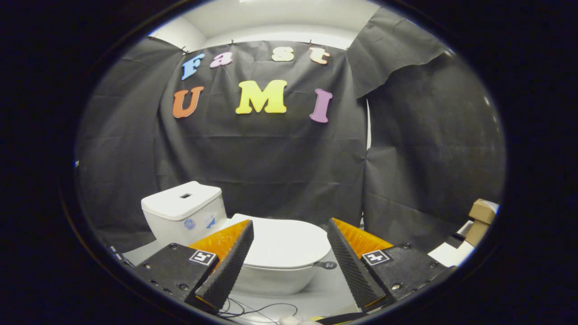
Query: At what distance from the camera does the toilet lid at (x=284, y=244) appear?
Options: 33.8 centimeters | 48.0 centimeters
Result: 48.0 centimeters
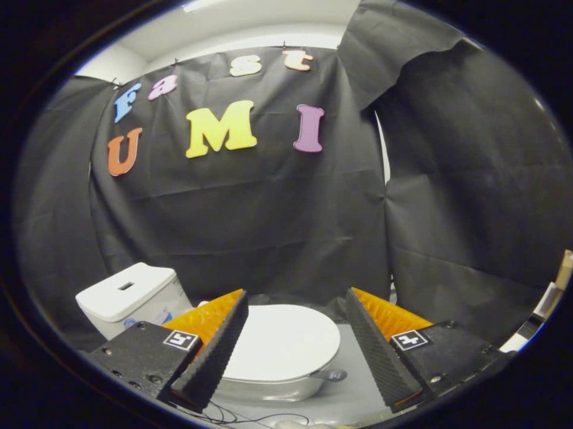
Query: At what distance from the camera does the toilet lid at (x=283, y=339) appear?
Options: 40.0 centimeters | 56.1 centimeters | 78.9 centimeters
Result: 40.0 centimeters
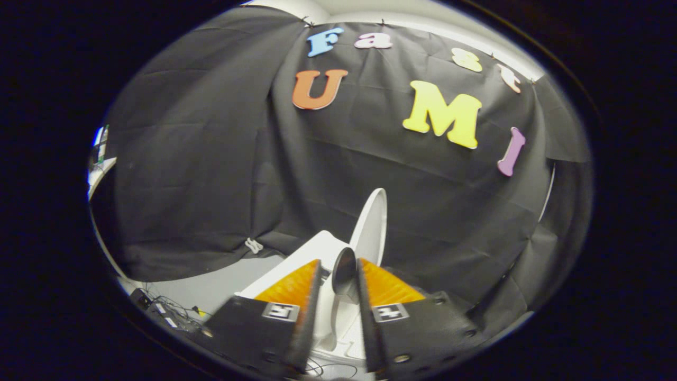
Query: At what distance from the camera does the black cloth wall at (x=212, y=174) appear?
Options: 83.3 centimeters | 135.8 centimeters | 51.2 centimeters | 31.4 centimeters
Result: 83.3 centimeters
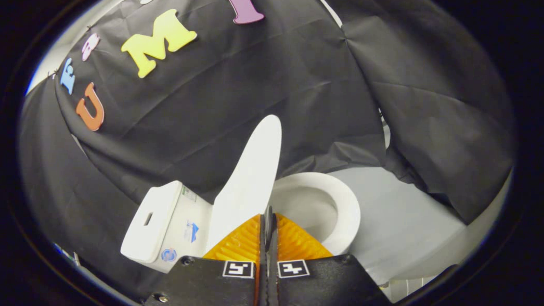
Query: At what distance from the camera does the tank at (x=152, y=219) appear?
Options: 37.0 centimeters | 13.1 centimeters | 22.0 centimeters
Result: 37.0 centimeters
